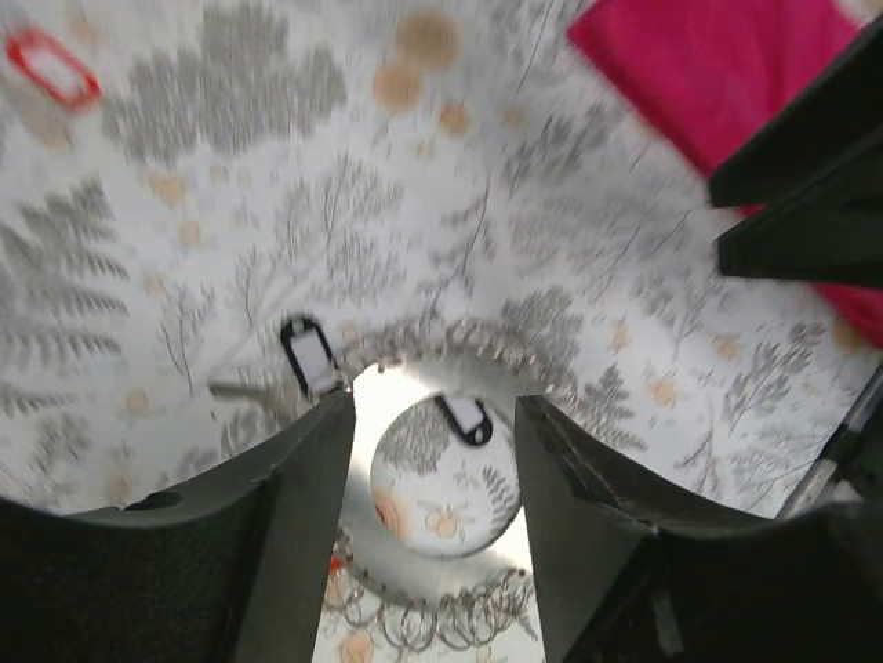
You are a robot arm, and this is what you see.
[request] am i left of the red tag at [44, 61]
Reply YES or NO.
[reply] NO
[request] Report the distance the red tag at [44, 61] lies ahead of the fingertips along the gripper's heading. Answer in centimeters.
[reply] approx. 20.2 cm
